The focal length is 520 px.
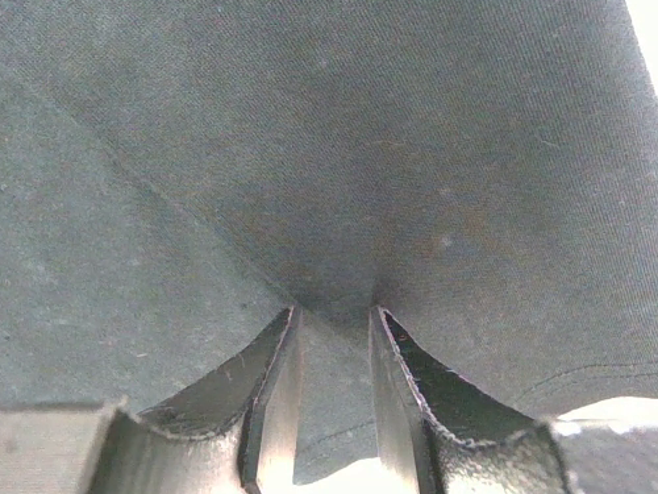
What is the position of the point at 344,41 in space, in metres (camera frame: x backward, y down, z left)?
(-0.113, -0.044, -0.003)

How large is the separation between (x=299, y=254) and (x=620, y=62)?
90 millimetres

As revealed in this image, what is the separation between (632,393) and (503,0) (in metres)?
0.13

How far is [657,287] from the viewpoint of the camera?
5.50 inches

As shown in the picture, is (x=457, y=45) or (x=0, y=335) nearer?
(x=457, y=45)

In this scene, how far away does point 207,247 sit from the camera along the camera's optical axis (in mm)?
145

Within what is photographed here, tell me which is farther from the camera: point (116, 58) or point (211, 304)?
point (211, 304)

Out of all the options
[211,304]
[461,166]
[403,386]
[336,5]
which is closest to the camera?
[403,386]

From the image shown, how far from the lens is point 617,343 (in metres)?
0.16

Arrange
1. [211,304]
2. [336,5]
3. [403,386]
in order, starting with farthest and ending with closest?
[211,304], [336,5], [403,386]

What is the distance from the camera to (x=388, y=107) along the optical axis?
0.12m

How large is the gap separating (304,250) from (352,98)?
0.148 feet

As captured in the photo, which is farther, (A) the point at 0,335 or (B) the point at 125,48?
(A) the point at 0,335

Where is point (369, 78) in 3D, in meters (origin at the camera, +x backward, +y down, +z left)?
(-0.117, -0.038, -0.009)

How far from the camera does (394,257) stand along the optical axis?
0.483ft

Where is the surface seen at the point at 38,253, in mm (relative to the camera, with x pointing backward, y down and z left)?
(-145, 2, 81)

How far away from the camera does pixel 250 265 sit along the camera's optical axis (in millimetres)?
148

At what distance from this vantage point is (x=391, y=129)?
0.12 metres

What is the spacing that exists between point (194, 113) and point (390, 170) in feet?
0.16

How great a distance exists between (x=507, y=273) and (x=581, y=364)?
47 mm

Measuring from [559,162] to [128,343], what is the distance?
0.14m

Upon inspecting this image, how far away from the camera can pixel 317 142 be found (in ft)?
0.41

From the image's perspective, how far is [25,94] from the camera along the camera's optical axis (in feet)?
0.39
